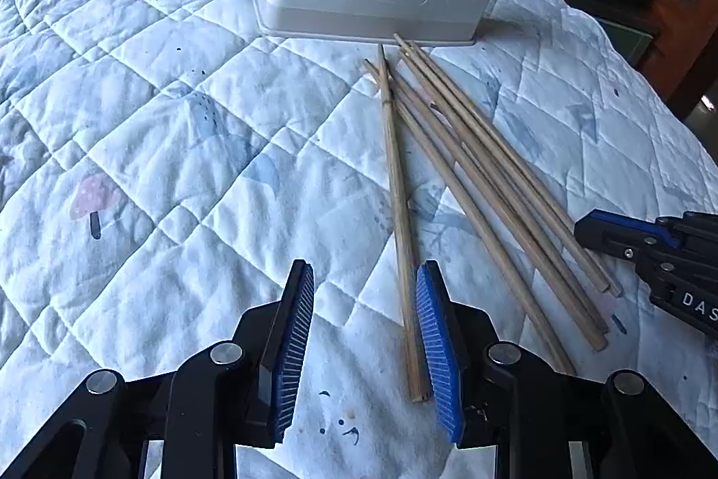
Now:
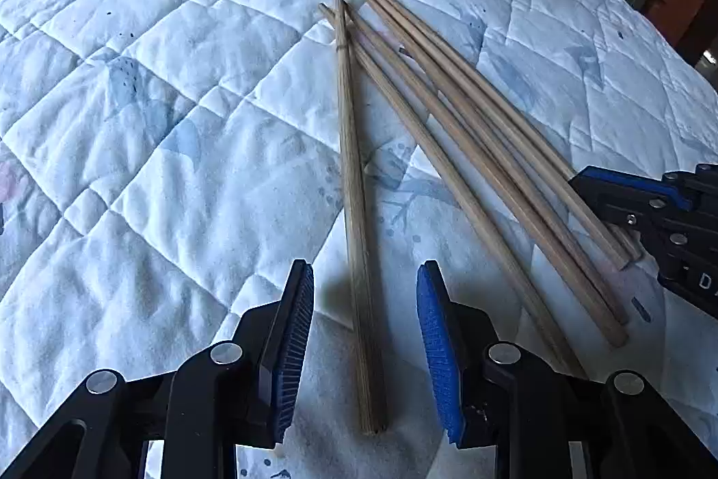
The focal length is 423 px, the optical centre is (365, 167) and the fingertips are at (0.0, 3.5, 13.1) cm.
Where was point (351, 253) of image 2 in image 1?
[400, 268]
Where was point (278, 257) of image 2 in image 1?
[345, 269]
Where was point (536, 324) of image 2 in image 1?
[536, 329]
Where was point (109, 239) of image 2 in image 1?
[205, 248]
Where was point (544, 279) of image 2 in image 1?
[543, 295]
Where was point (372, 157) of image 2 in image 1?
[412, 195]
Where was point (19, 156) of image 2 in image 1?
[108, 171]
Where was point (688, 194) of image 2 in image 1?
[676, 235]
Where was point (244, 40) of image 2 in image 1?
[305, 88]
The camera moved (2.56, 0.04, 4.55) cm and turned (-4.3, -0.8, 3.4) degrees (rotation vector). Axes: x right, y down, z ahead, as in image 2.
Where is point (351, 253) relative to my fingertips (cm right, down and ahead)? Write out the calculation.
Same point in image 1: (400, 268)
Lens distortion: small
Corrected for the turn = (400, 268) rotated by (4.3, 0.8, -3.4) degrees = (410, 233)
Disparity in x = 410 - 351 = 59 px
Pixels from centre = 410 - 365 = 45 px
Depth = (focal length × move right - pixels from centre × move ahead) / disparity = (423 × 2.56 - 45 × 4.55) / 59 = (1082.88 - 204.75) / 59 = 878.13 / 59 = 14.9 cm
Right of the camera = (x - centre x) × depth / focal length = (351 - 365) × 14.9 / 423 = -0.5 cm
Down from the camera = (y - centre y) × depth / focal length = (253 - 167) × 14.9 / 423 = 3.0 cm
From the fingertips = (right, down, depth) - fingertips = (-0.5, 3.0, 14.9) - (0.0, 3.5, 13.1) = (-0.5, -0.5, 1.8) cm
Between the fingers? no
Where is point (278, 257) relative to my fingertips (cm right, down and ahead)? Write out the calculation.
Same point in image 1: (345, 269)
Lens distortion: small
Corrected for the turn = (345, 269) rotated by (4.3, 0.8, -3.4) degrees = (356, 237)
Disparity in x = 356 - 278 = 78 px
Pixels from centre = 356 - 365 = -9 px
Depth = (focal length × move right - pixels from centre × move ahead) / disparity = (423 × 2.56 - (-9) × 4.55) / 78 = (1082.88 - (-40.95)) / 78 = 1123.83 / 78 = 14.4 cm
Right of the camera = (x - centre x) × depth / focal length = (278 - 365) × 14.4 / 423 = -3.0 cm
Down from the camera = (y - centre y) × depth / focal length = (257 - 167) × 14.4 / 423 = 3.1 cm
From the fingertips = (right, down, depth) - fingertips = (-3.0, 3.1, 14.4) - (0.0, 3.5, 13.1) = (-3.0, -0.4, 1.3) cm
Between the fingers? maybe
